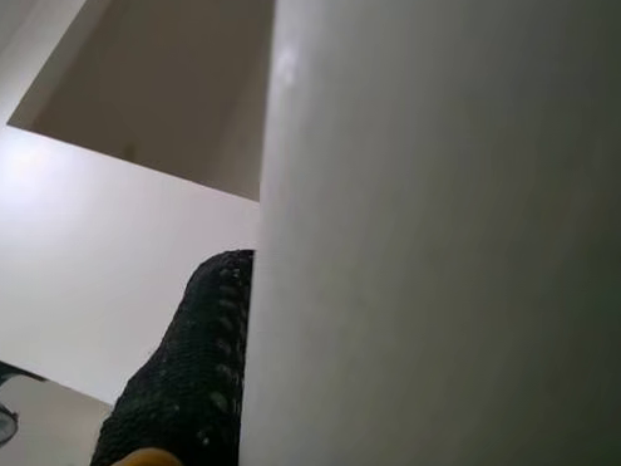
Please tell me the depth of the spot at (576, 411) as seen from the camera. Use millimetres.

about 56 millimetres

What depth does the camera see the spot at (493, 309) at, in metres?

about 0.053 metres

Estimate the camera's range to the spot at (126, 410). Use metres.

about 0.058 metres

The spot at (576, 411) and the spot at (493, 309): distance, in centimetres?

about 1.6 centimetres

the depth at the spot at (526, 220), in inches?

about 2.0 inches

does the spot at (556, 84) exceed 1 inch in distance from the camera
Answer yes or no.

yes

